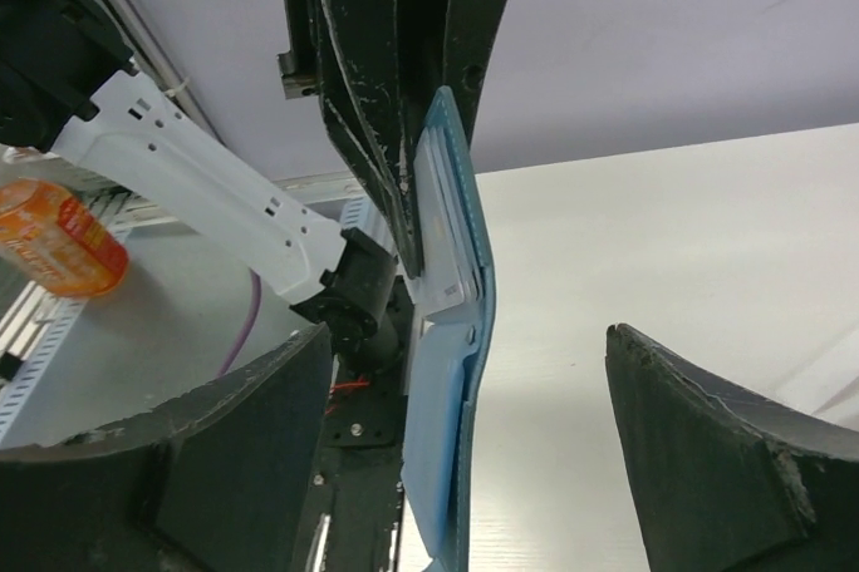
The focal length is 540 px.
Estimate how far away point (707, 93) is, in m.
0.661
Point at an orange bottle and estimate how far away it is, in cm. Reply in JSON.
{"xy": [34, 223], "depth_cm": 60.9}
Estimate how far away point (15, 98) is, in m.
0.303
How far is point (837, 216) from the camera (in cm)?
55.5
